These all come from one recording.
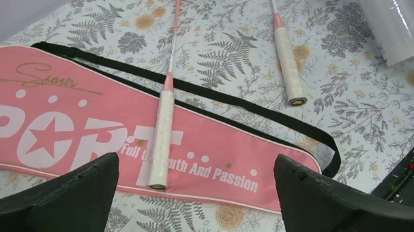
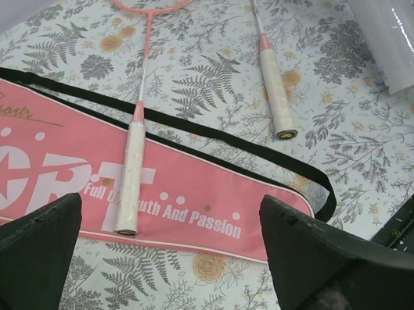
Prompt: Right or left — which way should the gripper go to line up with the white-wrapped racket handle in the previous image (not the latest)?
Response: right

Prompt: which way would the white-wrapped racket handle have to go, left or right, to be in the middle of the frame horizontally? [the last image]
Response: left

